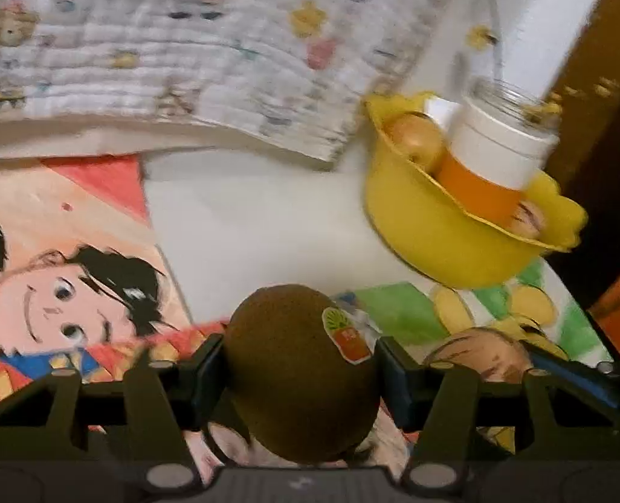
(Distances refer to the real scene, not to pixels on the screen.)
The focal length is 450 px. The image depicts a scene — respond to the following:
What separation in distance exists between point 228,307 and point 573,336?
1.112ft

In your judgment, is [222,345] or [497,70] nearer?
[222,345]

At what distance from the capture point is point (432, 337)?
1.115ft

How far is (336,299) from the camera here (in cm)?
32.8

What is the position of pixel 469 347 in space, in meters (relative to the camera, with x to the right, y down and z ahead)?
(0.065, 0.040, 0.173)

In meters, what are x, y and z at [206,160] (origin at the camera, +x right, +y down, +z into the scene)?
(-0.089, -0.077, 0.371)

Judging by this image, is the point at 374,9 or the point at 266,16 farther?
the point at 374,9

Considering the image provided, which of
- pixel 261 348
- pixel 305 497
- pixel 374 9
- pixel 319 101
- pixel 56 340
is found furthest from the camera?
pixel 319 101

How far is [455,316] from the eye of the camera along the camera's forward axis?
36.6cm

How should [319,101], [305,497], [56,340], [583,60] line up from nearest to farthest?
[305,497] < [56,340] < [319,101] < [583,60]

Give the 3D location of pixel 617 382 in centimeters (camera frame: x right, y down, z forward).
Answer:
(13.3, 5.8, 15.4)

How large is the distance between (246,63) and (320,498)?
0.949 feet

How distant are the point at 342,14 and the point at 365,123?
127 millimetres

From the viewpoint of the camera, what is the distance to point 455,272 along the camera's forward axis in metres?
0.360

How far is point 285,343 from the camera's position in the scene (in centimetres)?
13.2

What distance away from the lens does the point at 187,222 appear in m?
0.335

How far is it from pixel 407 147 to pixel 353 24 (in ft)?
0.355

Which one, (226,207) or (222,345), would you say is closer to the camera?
(222,345)

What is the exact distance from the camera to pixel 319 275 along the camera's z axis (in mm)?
346

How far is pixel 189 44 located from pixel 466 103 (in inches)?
8.34

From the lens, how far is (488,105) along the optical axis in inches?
12.12

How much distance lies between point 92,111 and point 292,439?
0.240 metres

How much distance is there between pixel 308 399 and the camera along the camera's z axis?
12.5 centimetres
